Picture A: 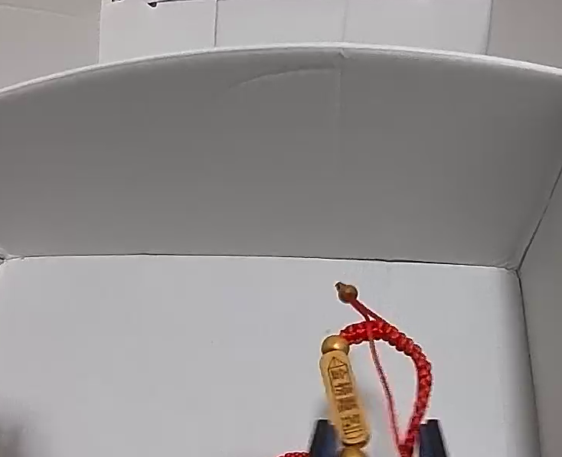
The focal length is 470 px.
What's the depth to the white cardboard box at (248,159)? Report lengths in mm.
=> 203 mm
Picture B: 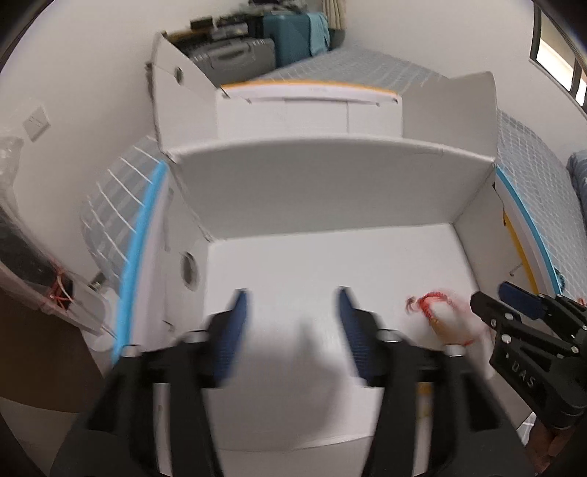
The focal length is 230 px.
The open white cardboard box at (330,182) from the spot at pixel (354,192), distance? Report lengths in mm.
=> 28 mm
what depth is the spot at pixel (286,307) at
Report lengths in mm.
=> 208 mm
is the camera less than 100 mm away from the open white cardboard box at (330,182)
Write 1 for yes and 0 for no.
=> 0
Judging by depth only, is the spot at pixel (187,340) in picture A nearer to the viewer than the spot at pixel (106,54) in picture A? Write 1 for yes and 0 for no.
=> 1
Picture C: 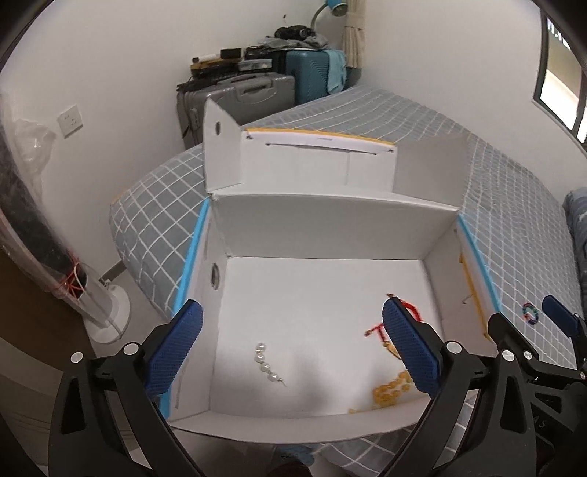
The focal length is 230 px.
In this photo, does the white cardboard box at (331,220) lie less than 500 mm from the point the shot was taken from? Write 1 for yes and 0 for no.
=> 1
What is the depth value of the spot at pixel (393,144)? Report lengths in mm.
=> 445 mm
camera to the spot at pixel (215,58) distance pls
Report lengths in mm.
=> 630 mm
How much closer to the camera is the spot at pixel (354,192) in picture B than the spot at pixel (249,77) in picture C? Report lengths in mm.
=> 496 mm
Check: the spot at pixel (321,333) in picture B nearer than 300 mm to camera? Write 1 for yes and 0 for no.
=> 1
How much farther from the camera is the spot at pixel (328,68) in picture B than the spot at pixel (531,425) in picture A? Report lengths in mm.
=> 487 mm
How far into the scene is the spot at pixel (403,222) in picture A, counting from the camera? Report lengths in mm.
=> 216 mm
